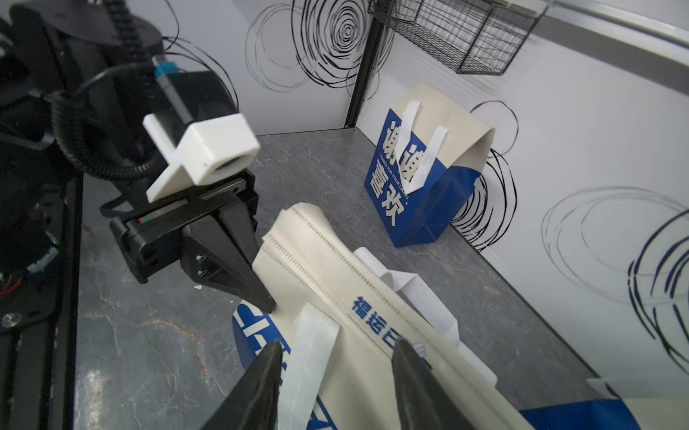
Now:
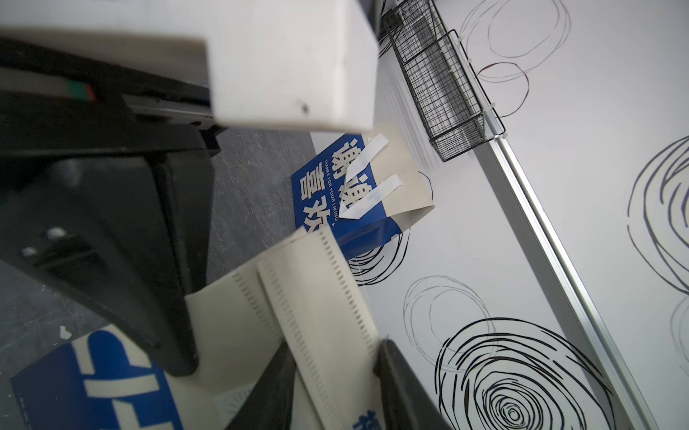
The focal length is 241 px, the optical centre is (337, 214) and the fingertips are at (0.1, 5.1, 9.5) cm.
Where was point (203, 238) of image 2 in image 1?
[251, 240]
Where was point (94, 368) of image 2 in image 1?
[243, 322]
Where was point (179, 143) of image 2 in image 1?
[223, 202]
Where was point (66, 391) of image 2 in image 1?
[240, 336]
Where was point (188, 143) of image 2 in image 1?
[227, 200]
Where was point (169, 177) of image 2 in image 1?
[223, 218]
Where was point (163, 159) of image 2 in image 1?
[219, 211]
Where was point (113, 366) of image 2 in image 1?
[247, 318]
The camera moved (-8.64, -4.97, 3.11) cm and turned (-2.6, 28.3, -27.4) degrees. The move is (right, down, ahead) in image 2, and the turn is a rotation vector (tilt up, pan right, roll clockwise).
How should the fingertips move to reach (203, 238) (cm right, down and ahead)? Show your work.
Same point in image 1: (251, 240)
Lens distortion: small
Without the rotation = (251, 240) rotated by (2.6, -28.3, 27.4) degrees = (75, 141)
Parallax in x = 75 - 203 = -128 px
Pixels from centre = 75 - 337 = -262 px
Depth = (focal length × move right - pixels from centre × move ahead) / parallax = (241 × (-8.64) - (-262) × 3.11) / (-128) = (-2082.24 - (-814.82)) / (-128) = -1267.42 / (-128) = 9.9 cm
Right of the camera = (x - centre x) × depth / focal length = (203 - 337) × 9.9 / 241 = -5.5 cm
Down from the camera = (y - centre y) × depth / focal length = (238 - 214) × 9.9 / 241 = 1.0 cm
From the fingertips = (right, down, depth) - fingertips = (-5.5, 1.0, 9.9) - (0.1, 5.1, 9.5) = (-5.6, -4.1, 0.4) cm
Is that point where the fingertips would close? no
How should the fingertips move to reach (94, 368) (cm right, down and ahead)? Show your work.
Same point in image 1: (243, 322)
Lens distortion: small
Without the rotation = (243, 322) rotated by (2.6, -28.3, 27.4) degrees = (-6, 241)
Parallax in y = 241 - 368 = -127 px
Pixels from centre = 241 - 214 = 27 px
Depth = (focal length × move down - pixels from centre × move ahead) / parallax = (241 × (-4.97) - 27 × 3.11) / (-127) = (-1197.77 - 83.97) / (-127) = -1281.74 / (-127) = 10.1 cm
Right of the camera ≈ -10.2 cm
Down from the camera ≈ 6.0 cm
From the fingertips = (right, down, depth) - fingertips = (-10.2, 6.0, 10.1) - (0.1, 5.1, 9.5) = (-10.3, 0.9, 0.6) cm
Is that point where the fingertips would close? no
